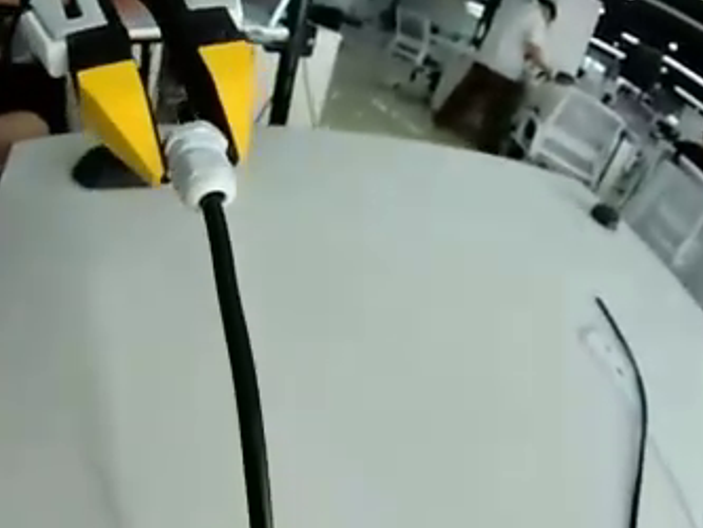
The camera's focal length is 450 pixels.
Which of point <207, 172> and point <207, 336> is the camera farther from?
point <207, 336>
Depth of point <32, 469> from the viewer? Round it.
around 7 inches
Tell me the distance between the camera and point <89, 9>. Round it.
around 5 inches
Quick check: how far is point <332, 518> from point <207, 336>? Round it.
around 6 inches
